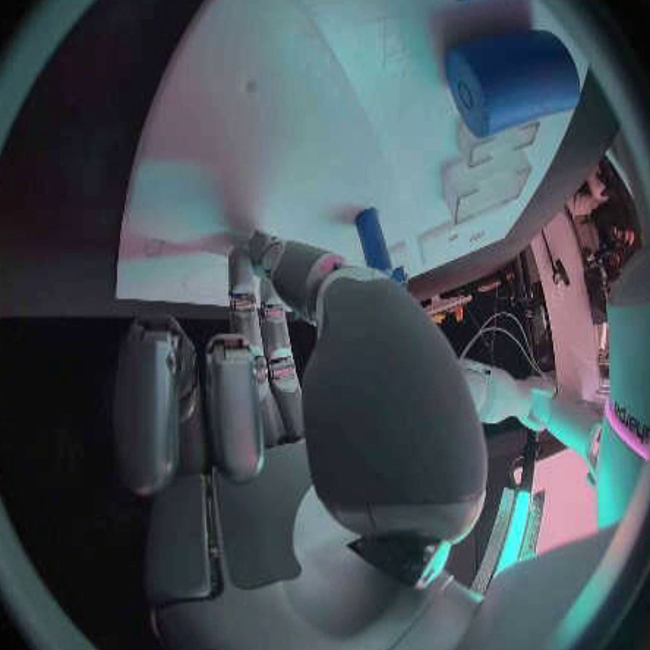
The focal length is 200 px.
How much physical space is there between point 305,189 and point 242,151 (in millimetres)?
44

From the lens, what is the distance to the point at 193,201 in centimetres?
8.5

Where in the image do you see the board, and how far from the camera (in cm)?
(258,122), 6.3 cm

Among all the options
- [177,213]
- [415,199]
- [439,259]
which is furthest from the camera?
[439,259]

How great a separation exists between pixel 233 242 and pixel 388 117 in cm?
11.9

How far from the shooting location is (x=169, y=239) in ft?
0.33

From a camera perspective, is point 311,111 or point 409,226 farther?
point 409,226

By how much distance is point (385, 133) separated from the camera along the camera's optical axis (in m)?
0.08

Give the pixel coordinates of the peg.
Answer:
(374,239)

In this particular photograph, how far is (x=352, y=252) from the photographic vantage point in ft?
0.66

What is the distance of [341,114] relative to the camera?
7.1 centimetres

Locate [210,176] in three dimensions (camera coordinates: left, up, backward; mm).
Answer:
(56, 60, -77)

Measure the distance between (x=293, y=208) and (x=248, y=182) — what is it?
3.6 cm

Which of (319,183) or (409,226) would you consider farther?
(409,226)

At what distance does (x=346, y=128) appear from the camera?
0.08m

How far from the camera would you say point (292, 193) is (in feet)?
0.36

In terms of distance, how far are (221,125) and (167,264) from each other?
108 mm

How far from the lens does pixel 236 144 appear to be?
0.225 ft

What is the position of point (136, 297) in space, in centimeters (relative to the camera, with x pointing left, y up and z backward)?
(18.9, 2.2, -14.2)

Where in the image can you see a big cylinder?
[511,78]
